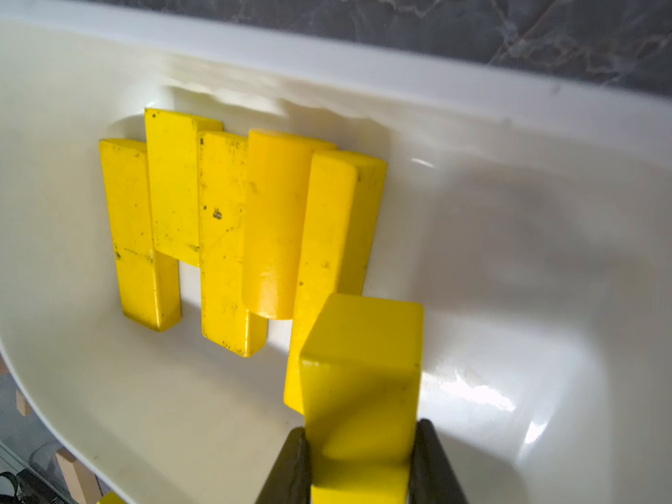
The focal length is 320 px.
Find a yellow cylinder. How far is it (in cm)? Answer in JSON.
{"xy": [279, 152], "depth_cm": 9.8}
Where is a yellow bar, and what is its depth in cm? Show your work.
Position in the image: (148, 271)
Edge pixels: (128, 140), (155, 330)
Size in pixels = √((155 − 128)² + (330 − 140)²) = 192 px
Physical size ≈ 9.0 cm
Depth = focal length × physical size ÷ size in pixels = 320 × 9.0 ÷ 192 = 15.0 cm
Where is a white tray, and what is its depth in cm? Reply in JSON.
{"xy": [597, 231], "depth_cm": 9.6}
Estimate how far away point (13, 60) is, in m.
0.107
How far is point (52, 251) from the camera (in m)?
0.156
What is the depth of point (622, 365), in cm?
10.4
